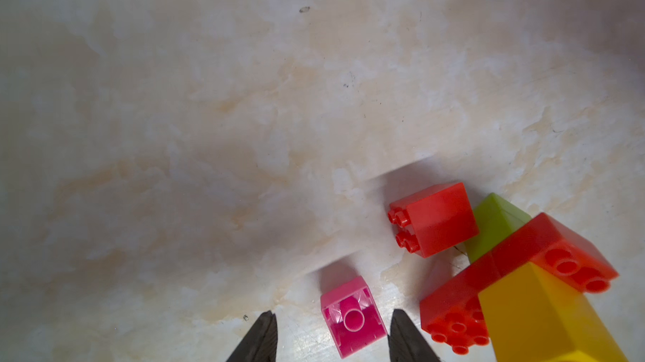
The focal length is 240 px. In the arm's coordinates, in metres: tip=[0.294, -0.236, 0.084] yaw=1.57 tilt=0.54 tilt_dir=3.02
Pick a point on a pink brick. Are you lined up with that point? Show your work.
Pink brick: pixel (352, 321)
Going straight down, the gripper lands at: (321, 275)
Gap right in the picture ≈ 0.019 m
Gap up in the picture ≈ -0.022 m
Picture right, in the arm's axes = (cos(yaw), sin(yaw)) = (cos(1.57), sin(1.57)) = (0.001, 1.000)
Picture up, in the arm's axes = (-sin(yaw), cos(yaw)) = (-1.000, 0.001)
Move = gap right × picture right + gap up × picture up = 0.019 × (0.001, 1.000) + (-0.022) × (-1.000, 0.001) = (0.022, 0.019) m
Target = tip + move = (0.294, -0.236) + (0.022, 0.019) = (0.316, -0.217) m
Distance to move = √(0.022² + 0.019²) = 0.029 m
Lined up (within 0.02 m)? 0.029 ≥ 0.02, so no
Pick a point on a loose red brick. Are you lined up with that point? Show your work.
Loose red brick: pixel (434, 217)
Going straight down, the gripper lands at: (321, 275)
Gap right in the picture ≈ 0.067 m
Gap up in the picture ≈ 0.039 m
Picture right, in the arm's axes = (cos(yaw), sin(yaw)) = (cos(1.57), sin(1.57)) = (0.001, 1.000)
Picture up, in the arm's axes = (-sin(yaw), cos(yaw)) = (-1.000, 0.001)
Move = gap right × picture right + gap up × picture up = 0.067 × (0.001, 1.000) + 0.039 × (-1.000, 0.001) = (-0.039, 0.067) m
Target = tip + move = (0.294, -0.236) + (-0.039, 0.067) = (0.255, -0.169) m
Distance to move = √((-0.039)² + 0.067²) = 0.078 m
Lined up (within 0.02 m)? 0.078 ≥ 0.02, so no
